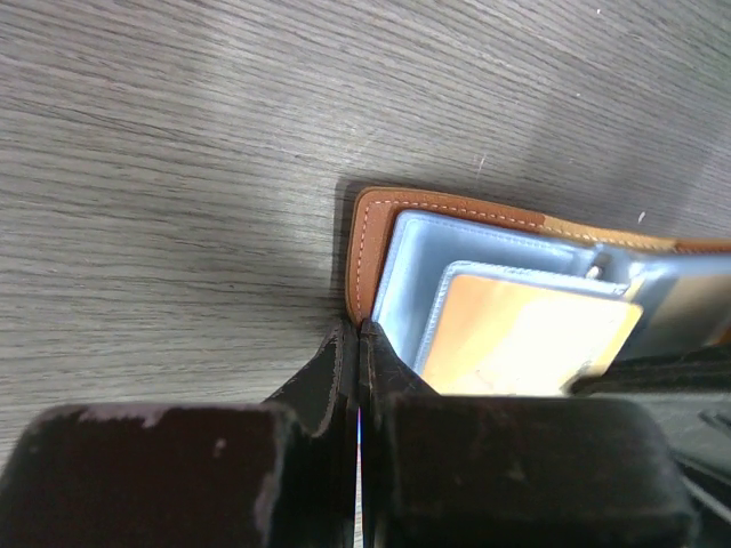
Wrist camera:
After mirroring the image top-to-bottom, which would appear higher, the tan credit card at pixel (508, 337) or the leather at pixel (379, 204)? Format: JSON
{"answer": "the tan credit card"}

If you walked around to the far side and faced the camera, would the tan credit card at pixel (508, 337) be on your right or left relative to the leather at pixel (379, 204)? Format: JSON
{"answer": "left"}

